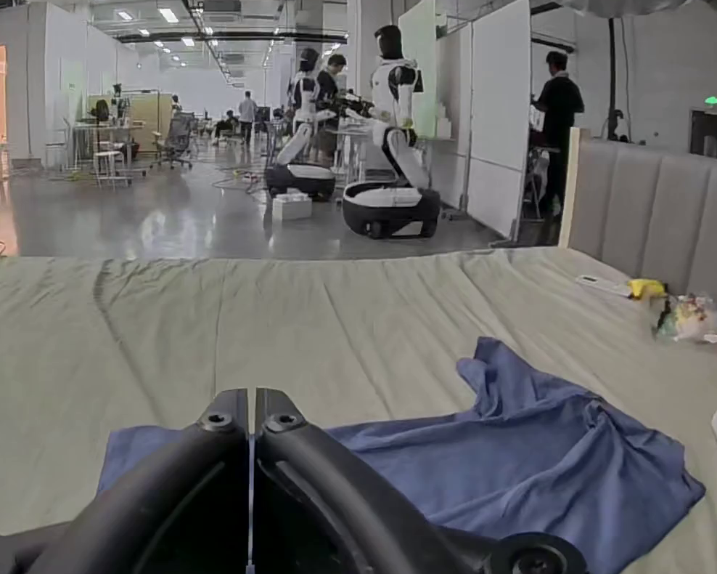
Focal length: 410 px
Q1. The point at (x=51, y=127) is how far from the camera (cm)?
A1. 493.7 cm

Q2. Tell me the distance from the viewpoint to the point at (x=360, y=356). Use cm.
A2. 65.8 cm

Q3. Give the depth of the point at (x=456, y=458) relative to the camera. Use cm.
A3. 46.3 cm

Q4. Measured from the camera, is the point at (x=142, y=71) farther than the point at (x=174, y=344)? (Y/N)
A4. Y

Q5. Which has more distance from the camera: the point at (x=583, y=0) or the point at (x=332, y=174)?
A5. the point at (x=332, y=174)

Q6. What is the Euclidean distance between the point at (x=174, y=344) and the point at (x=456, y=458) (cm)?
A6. 44.6 cm

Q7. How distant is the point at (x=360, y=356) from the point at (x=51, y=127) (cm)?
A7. 694.9 cm

